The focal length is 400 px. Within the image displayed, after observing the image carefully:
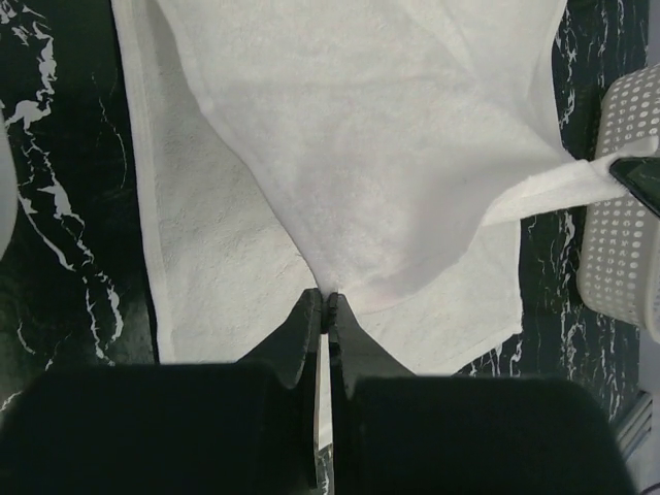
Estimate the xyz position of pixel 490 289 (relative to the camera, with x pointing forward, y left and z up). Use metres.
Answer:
(0.397, -0.157, -0.038)

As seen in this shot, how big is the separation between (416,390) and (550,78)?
48.6 centimetres

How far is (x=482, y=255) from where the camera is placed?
0.382m

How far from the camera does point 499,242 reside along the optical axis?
39.9cm

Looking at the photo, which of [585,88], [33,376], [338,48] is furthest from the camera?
[585,88]

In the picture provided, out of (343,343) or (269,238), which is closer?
(343,343)

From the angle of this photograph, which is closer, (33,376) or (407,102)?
(33,376)

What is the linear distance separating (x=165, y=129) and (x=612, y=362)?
709 millimetres

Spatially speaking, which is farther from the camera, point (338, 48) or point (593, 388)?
point (593, 388)

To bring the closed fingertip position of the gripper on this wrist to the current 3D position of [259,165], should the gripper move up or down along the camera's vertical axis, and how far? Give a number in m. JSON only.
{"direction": "up", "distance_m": 0.066}

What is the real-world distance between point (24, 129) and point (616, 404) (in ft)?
2.698

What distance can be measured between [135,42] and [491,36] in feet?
0.947

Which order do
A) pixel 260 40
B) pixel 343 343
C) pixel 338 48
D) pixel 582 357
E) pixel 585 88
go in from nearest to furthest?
pixel 343 343, pixel 260 40, pixel 338 48, pixel 585 88, pixel 582 357

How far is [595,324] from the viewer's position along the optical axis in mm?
568

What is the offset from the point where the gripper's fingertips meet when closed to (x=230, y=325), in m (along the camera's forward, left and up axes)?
(0.089, 0.058, -0.025)

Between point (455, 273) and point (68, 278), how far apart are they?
0.954ft

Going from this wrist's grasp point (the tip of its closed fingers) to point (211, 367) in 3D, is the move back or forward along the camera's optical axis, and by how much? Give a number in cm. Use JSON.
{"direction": "back", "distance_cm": 11.4}

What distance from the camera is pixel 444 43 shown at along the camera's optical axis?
30.1cm

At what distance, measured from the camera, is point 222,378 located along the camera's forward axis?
0.034 metres

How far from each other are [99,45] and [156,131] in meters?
0.044

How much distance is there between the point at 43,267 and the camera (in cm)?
18.2

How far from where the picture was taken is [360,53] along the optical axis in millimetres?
259

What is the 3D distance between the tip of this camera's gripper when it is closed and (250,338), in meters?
0.113

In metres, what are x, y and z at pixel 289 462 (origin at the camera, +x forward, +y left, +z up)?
(0.057, 0.006, -0.030)

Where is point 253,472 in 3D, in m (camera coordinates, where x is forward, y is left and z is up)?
(0.033, 0.007, -0.018)

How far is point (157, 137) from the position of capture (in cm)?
20.5

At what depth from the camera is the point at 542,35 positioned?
401 mm
